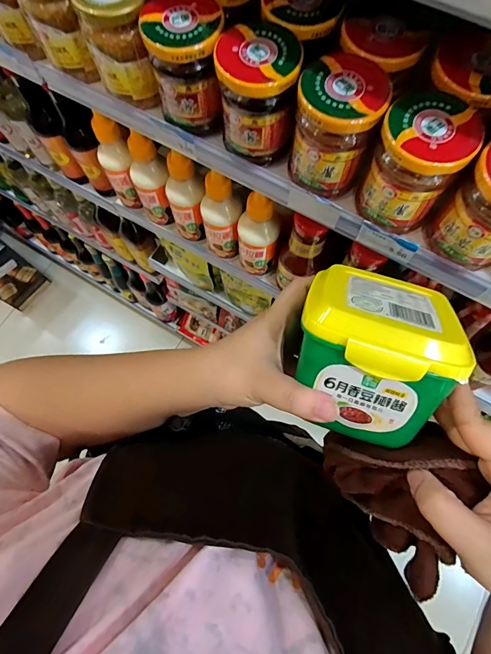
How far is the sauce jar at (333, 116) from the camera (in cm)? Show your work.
Opposite edges: (360, 57), (299, 186)
Physical span ≈ 11.6 cm
Apparent span = √((360 − 299)² + (186 − 57)²) = 143 px
Focal length ≈ 380 px
Depth = focal length × physical span / apparent span = 380 × 11.6 / 143 = 30.8 cm
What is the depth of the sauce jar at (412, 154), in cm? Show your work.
Opposite edges: (454, 97), (381, 228)
Physical span ≈ 11.6 cm
Apparent span = √((454 − 381)² + (228 − 97)²) = 150 px
Depth = focal length × physical span / apparent span = 380 × 11.6 / 150 = 29.4 cm
